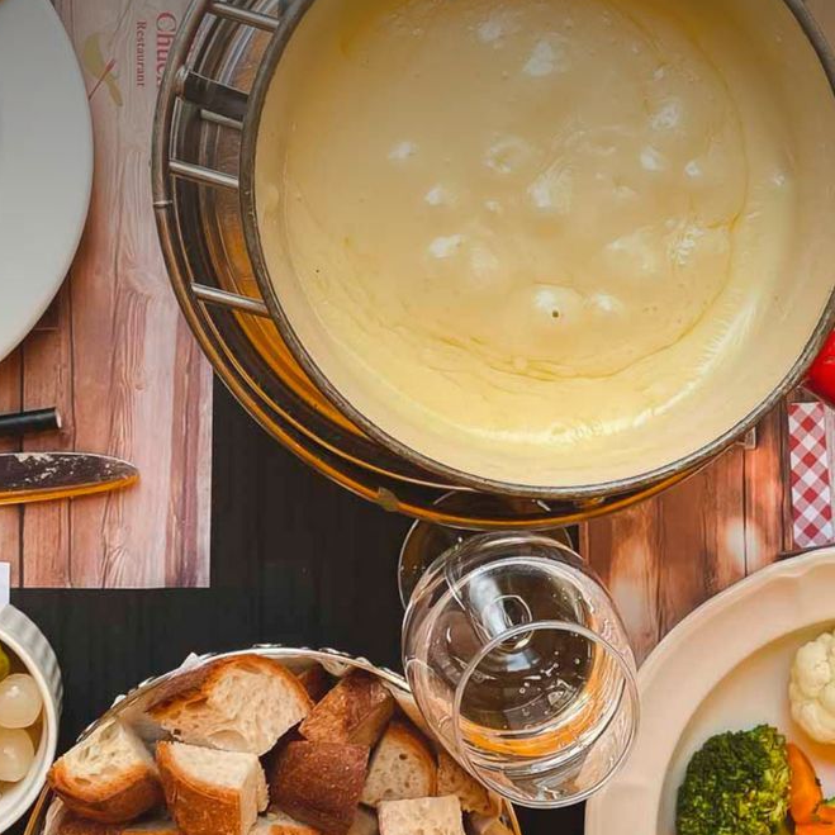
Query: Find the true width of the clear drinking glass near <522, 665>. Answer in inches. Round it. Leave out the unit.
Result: 3
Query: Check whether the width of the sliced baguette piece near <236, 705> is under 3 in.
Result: Yes
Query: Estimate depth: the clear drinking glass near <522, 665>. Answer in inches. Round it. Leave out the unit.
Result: 32
